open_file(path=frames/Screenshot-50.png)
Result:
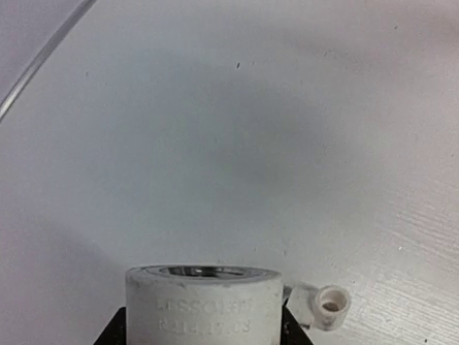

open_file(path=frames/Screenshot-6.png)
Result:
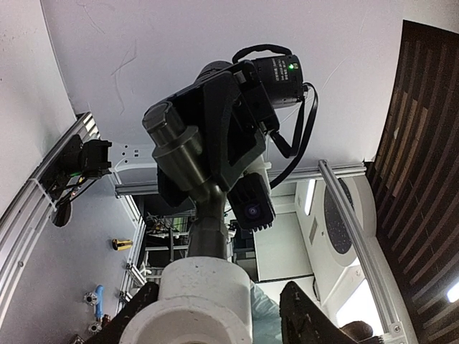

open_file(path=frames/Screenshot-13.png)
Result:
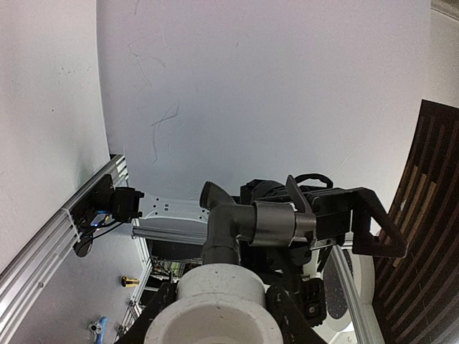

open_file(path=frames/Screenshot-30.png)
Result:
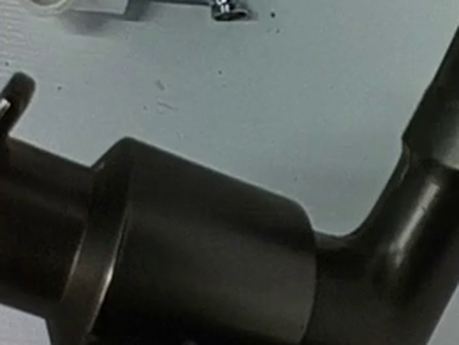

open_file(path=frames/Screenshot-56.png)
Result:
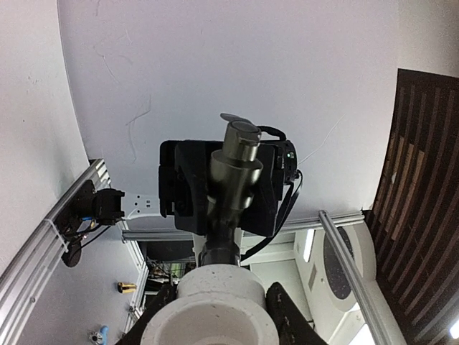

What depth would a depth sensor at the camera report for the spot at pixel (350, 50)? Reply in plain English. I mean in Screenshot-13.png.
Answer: The spot at pixel (350, 50) sits 53.7 cm from the camera.
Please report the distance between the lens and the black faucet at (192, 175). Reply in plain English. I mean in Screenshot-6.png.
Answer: The estimated depth of the black faucet at (192, 175) from the camera is 12.2 cm.
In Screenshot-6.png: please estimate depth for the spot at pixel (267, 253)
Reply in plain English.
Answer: Measured from the camera, the spot at pixel (267, 253) is 534.9 cm away.
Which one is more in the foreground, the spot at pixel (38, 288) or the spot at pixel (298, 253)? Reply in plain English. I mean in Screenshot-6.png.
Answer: Comparing the spot at pixel (38, 288) and the spot at pixel (298, 253), the smaller distance from the camera belongs to the spot at pixel (38, 288).
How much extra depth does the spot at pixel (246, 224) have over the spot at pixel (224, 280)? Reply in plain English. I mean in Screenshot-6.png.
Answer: Behind the spot at pixel (224, 280), at a greater camera distance, sits the spot at pixel (246, 224), by 14.2 cm.
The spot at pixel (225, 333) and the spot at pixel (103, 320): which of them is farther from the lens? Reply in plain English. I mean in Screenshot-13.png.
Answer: Between the spot at pixel (225, 333) and the spot at pixel (103, 320), the greater distance from the camera belongs to the spot at pixel (103, 320).
